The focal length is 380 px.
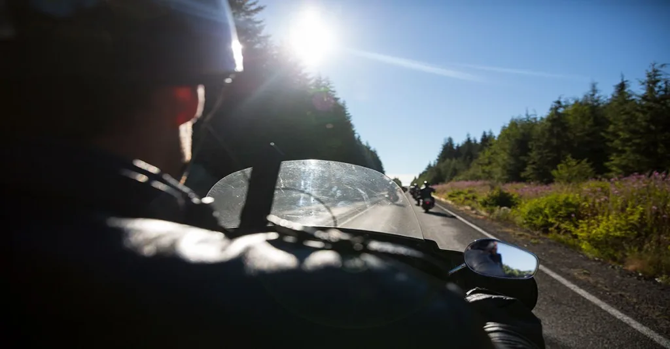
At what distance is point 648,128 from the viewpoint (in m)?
25.5

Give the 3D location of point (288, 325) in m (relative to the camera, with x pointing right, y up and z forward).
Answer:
(-0.07, -0.22, 0.56)

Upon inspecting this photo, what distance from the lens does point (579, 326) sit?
3932mm

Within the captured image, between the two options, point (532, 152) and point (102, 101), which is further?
point (532, 152)

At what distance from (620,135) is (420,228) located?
34.1 metres

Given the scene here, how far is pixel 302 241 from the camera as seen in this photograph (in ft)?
2.53

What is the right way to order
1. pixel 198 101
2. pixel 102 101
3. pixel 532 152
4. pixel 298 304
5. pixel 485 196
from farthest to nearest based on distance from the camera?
pixel 532 152 → pixel 485 196 → pixel 198 101 → pixel 102 101 → pixel 298 304

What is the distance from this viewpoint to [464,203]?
2611cm

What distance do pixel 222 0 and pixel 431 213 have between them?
17420 millimetres

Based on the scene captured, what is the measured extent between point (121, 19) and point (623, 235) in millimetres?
10142

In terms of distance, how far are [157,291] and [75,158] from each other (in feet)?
0.94

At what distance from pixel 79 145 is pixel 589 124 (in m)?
44.6

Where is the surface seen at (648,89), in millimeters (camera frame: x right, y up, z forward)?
(21445, 5826, 25703)

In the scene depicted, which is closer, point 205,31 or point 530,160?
point 205,31

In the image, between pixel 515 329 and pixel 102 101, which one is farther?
pixel 515 329

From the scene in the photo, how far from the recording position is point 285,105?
2641cm

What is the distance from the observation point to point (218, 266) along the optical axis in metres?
0.59

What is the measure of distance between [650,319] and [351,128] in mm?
68637

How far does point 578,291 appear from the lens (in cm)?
523

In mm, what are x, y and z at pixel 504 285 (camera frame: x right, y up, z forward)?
(851, -554, 1880)

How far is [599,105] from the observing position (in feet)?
134

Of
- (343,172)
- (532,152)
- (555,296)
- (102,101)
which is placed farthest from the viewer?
(532,152)

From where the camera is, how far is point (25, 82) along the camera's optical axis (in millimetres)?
688
